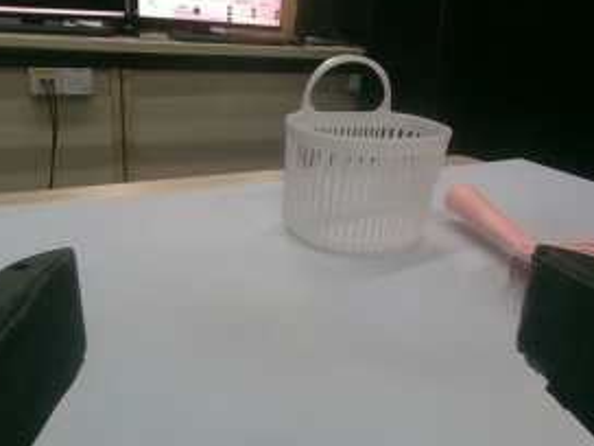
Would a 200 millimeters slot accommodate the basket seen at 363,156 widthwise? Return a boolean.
True

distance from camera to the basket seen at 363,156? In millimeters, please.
Maybe 333 millimeters.

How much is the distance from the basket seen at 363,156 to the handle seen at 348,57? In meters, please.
My estimate is 0.108 meters.

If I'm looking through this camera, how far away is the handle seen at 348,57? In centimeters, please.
That's 39.1 centimeters.

